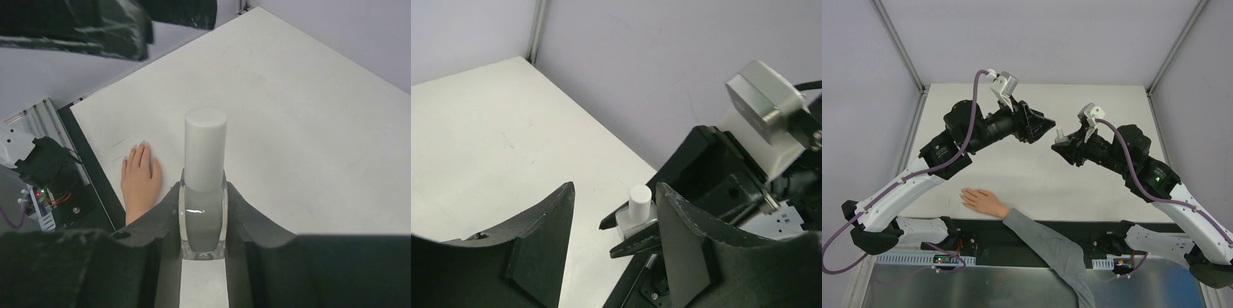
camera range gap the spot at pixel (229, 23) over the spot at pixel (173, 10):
714 mm
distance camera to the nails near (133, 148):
600 mm
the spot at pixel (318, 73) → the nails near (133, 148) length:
527 mm
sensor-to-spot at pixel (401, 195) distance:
488 mm
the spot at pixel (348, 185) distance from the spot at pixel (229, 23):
639 mm
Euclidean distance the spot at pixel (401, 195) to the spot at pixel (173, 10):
564 mm
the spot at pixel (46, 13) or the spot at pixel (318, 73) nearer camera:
the spot at pixel (46, 13)
